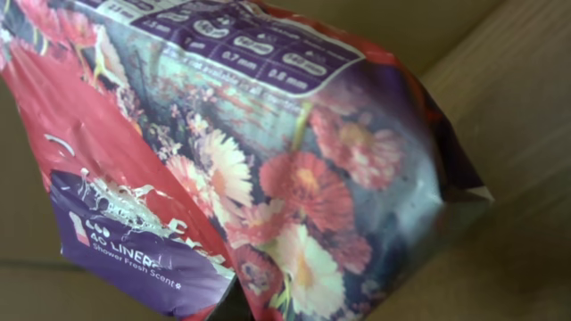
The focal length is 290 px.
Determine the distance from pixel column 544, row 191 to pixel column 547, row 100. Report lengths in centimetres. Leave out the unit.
7.0

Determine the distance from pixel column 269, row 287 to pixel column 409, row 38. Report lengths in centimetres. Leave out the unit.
29.2

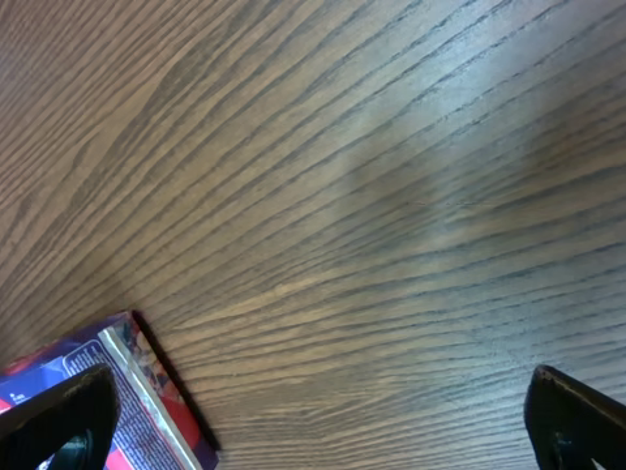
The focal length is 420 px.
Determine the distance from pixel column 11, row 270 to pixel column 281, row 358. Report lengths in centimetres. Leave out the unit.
22.7

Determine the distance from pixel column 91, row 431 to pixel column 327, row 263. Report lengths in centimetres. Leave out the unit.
13.1

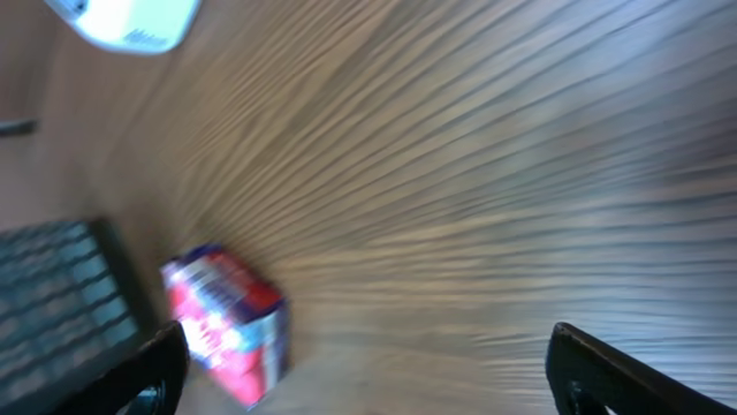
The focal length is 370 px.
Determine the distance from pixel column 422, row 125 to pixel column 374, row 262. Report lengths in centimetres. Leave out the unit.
10.5

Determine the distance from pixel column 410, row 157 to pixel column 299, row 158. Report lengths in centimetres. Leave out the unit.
9.6

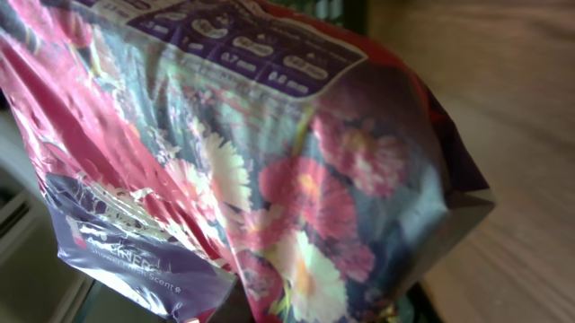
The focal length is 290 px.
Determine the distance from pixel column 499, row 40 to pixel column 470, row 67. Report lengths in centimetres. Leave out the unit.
3.6

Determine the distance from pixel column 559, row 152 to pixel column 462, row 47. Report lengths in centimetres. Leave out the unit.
12.4

